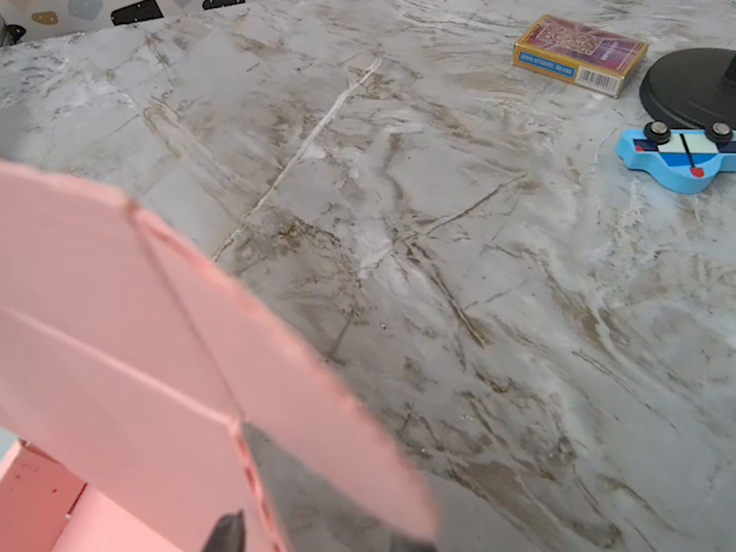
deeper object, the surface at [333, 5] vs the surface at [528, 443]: surface at [333, 5]
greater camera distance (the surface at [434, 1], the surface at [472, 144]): surface at [434, 1]
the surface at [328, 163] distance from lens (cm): 40.1
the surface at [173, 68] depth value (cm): 48.2
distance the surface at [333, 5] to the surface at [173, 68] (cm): 18.0
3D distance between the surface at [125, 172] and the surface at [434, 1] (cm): 34.9
